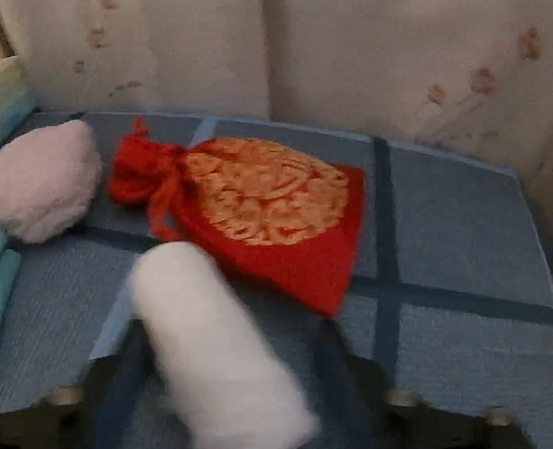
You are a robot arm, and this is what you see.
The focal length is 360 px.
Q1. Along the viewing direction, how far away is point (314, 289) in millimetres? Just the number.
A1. 125

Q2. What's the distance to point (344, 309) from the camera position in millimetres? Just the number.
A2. 138

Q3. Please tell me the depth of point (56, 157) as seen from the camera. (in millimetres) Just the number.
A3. 141

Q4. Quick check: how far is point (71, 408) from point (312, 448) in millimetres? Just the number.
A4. 79

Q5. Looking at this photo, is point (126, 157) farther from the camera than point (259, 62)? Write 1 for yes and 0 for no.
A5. 0

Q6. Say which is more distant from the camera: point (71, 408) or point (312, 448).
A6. point (312, 448)

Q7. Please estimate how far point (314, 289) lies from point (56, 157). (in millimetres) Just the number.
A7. 128

